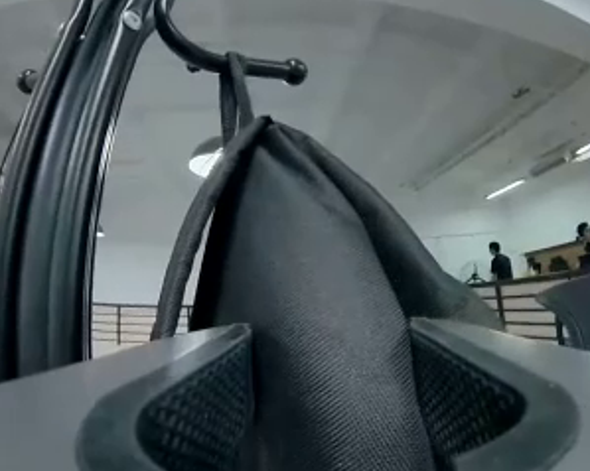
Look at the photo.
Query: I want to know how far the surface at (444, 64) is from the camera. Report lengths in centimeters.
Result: Around 283.1 cm.
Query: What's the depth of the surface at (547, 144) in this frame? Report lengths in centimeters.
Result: The camera is 404.8 cm from the surface at (547, 144).
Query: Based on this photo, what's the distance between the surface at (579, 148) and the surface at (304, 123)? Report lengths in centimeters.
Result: Estimated: 483.0 cm.
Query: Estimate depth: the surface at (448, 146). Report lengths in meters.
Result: Approximately 4.615 m.
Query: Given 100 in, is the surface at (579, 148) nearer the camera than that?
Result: No
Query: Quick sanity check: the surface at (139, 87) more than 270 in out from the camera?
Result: No
